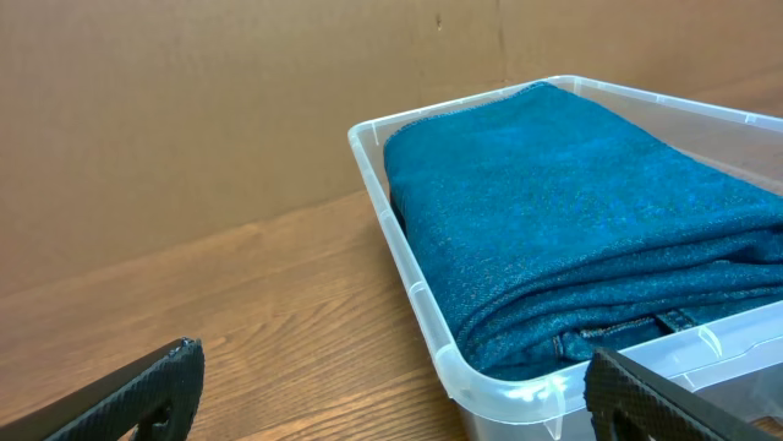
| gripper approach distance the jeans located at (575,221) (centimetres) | 13.5 |
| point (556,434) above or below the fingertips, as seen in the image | below |
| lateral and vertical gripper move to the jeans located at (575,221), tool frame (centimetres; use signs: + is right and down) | [10.6, 2.8] |
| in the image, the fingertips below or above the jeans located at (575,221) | below |
